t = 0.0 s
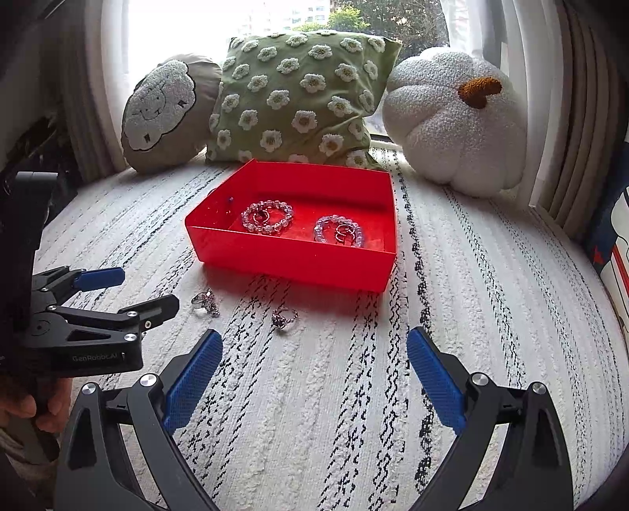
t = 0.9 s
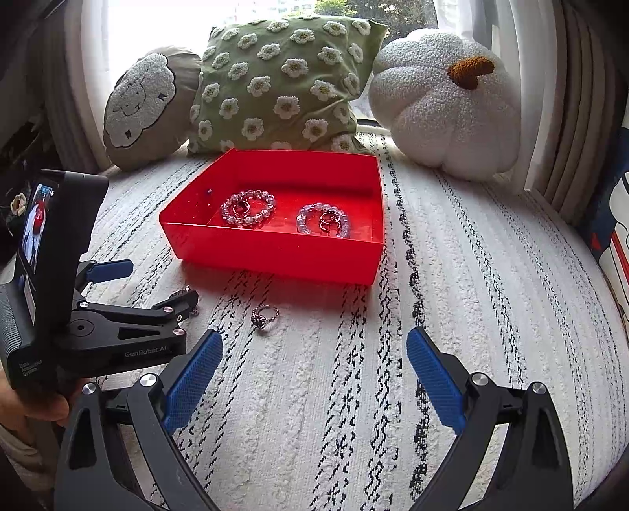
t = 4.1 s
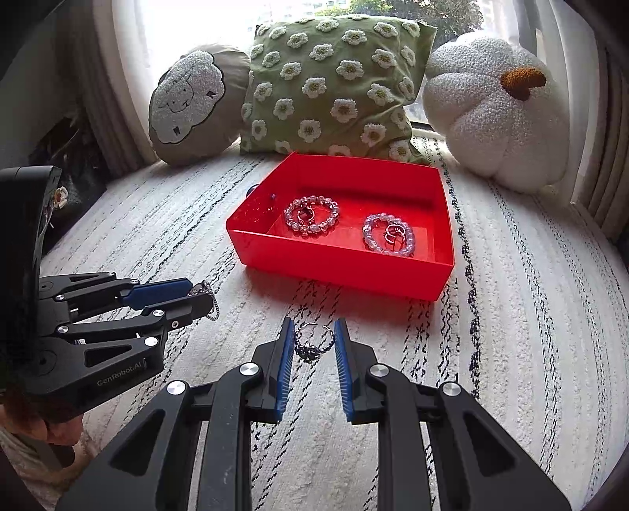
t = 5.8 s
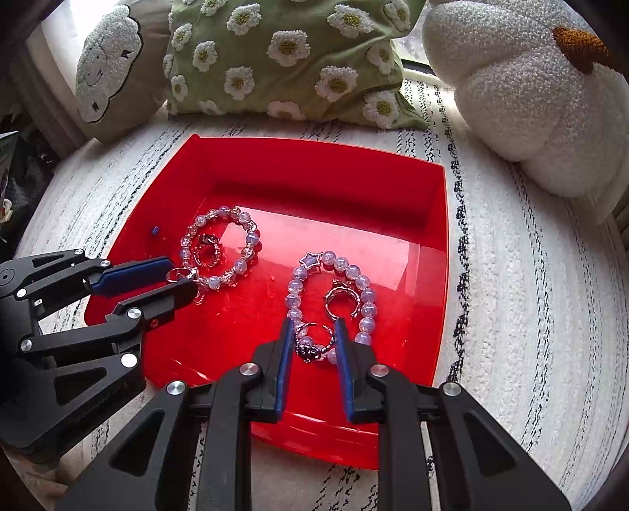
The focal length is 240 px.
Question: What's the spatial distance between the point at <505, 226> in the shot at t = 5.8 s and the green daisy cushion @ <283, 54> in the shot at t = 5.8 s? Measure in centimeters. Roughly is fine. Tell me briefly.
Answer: About 28cm apart.

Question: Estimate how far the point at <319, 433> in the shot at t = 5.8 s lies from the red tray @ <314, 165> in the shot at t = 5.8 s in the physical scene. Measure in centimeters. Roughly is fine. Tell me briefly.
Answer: Somewhere around 18cm.

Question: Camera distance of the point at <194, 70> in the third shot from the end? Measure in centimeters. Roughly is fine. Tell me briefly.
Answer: Maybe 39cm.

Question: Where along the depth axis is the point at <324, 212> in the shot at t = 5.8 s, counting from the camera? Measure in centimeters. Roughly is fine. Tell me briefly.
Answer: The point at <324, 212> in the shot at t = 5.8 s sits about 19cm away.

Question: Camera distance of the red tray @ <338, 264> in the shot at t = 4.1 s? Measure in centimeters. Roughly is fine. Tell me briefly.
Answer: The camera is 20cm from the red tray @ <338, 264> in the shot at t = 4.1 s.

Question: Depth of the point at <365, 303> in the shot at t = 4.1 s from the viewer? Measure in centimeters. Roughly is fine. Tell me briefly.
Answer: 21cm.

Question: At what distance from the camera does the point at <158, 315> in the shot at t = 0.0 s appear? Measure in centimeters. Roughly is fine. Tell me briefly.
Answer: The camera is 13cm from the point at <158, 315> in the shot at t = 0.0 s.

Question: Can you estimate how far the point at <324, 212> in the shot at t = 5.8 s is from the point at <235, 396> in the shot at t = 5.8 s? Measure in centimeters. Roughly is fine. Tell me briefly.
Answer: approx 15cm

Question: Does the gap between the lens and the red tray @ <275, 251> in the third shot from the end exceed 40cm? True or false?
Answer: false

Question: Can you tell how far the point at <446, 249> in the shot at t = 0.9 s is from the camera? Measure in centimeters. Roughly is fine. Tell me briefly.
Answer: About 24cm from the camera.

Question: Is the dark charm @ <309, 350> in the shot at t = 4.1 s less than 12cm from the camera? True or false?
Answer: false

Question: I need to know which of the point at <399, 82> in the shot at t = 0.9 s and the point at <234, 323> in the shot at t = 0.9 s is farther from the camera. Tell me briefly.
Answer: the point at <399, 82> in the shot at t = 0.9 s

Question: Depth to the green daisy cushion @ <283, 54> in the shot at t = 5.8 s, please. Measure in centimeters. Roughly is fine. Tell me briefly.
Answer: Its depth is about 18cm.

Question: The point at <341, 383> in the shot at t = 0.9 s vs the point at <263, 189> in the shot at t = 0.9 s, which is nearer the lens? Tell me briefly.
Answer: Should be the point at <341, 383> in the shot at t = 0.9 s.

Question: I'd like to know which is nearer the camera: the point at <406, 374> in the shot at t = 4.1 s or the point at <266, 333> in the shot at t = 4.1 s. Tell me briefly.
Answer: The point at <406, 374> in the shot at t = 4.1 s, by the look of it.

